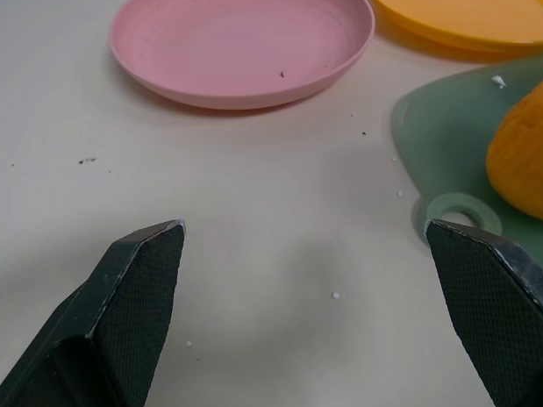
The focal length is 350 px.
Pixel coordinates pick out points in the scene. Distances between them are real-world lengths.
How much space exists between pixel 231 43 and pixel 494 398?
0.272 m

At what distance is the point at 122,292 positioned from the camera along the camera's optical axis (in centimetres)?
6.5

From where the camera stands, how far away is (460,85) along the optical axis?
23.2 cm

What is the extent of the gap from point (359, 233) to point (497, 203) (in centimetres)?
7.3

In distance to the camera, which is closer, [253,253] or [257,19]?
[253,253]

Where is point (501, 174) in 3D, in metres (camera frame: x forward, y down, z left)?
(0.156, -0.013, -0.105)

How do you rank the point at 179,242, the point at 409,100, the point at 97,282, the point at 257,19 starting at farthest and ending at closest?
1. the point at 257,19
2. the point at 409,100
3. the point at 179,242
4. the point at 97,282

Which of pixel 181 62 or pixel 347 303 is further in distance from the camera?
pixel 181 62

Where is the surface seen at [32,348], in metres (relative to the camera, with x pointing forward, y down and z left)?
(0.056, 0.024, 0.039)

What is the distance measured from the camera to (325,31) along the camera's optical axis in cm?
27.3

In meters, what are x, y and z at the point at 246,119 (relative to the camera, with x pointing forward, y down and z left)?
(0.221, -0.053, 0.016)

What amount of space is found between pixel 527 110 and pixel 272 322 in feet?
0.455

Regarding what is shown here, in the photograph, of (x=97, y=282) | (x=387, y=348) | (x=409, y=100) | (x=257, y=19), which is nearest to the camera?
(x=97, y=282)

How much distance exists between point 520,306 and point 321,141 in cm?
15.5

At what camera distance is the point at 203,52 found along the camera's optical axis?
26.3 cm

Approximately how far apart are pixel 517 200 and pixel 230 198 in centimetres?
13.6

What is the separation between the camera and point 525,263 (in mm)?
68

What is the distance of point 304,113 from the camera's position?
0.223 metres

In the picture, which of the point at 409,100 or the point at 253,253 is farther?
the point at 409,100

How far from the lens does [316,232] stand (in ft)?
0.550

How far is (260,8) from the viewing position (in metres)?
0.300

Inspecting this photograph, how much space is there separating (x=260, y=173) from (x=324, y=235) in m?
0.052

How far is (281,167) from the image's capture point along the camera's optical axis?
0.641 ft
